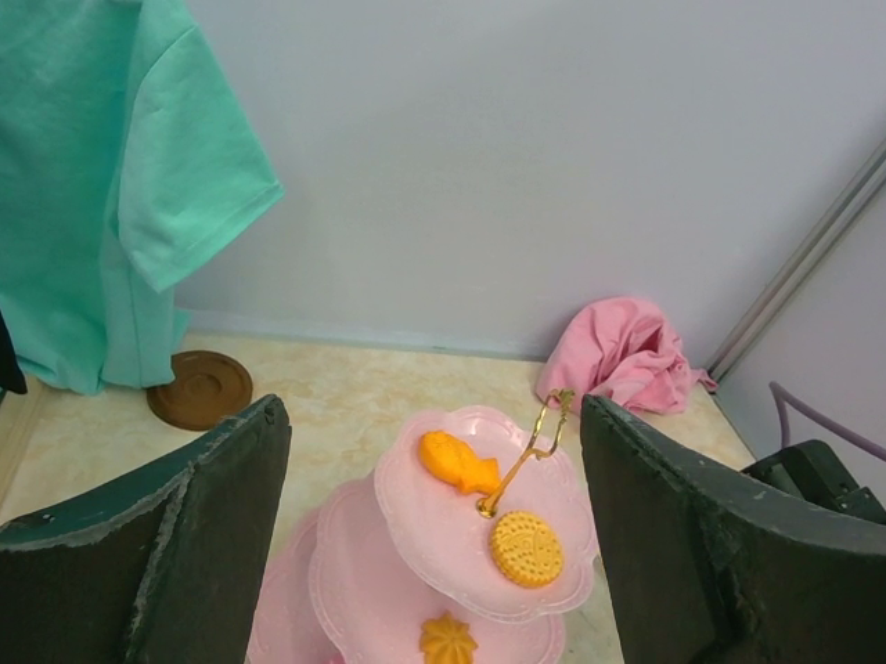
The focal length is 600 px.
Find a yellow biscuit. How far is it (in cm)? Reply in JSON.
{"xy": [523, 540], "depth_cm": 37.0}
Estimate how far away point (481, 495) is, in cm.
39.7
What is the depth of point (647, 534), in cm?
10.3
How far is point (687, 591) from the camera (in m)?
0.09
